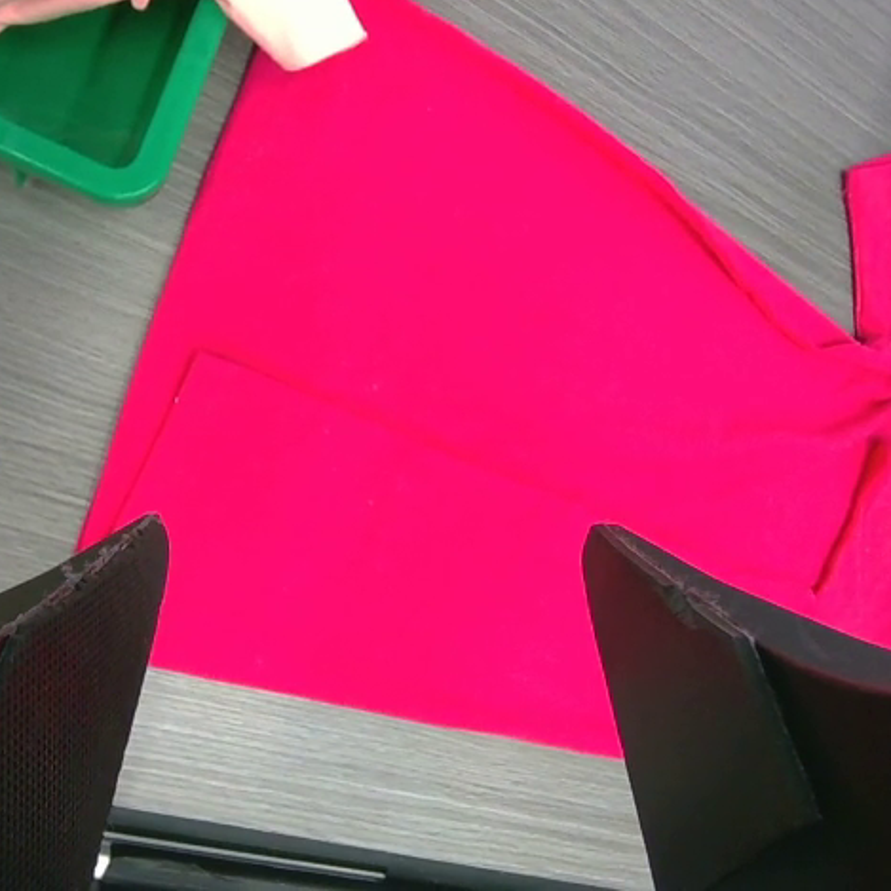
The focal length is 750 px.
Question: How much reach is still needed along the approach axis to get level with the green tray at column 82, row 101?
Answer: Roughly 21.9 cm ahead of the tips.

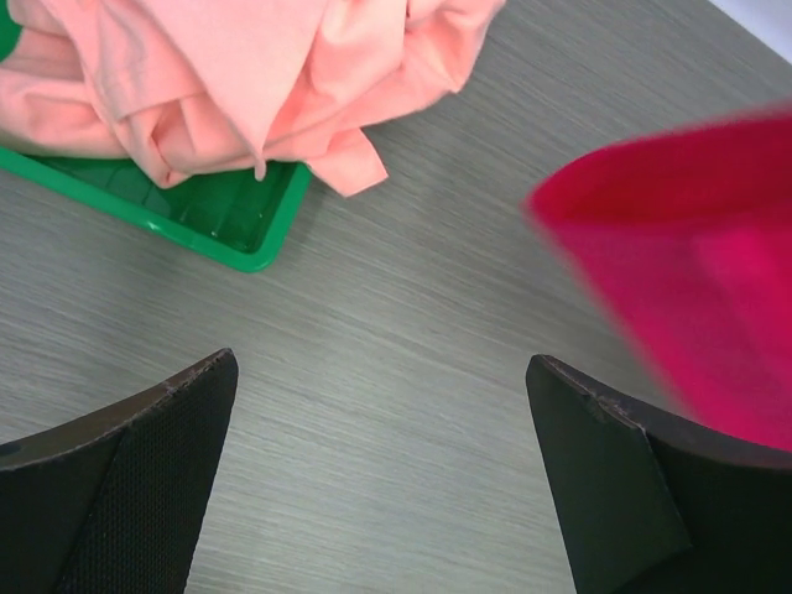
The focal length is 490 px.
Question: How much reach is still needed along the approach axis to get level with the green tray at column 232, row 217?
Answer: Roughly 20.0 cm ahead of the tips.

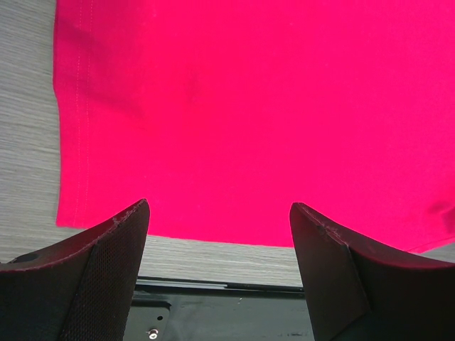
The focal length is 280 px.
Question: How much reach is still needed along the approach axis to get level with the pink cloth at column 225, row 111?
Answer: Roughly 12.4 cm ahead of the tips.

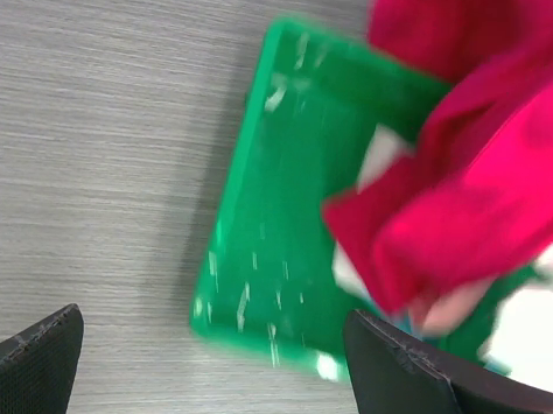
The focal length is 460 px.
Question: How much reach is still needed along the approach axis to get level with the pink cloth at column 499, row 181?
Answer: Roughly 12.8 cm ahead of the tips.

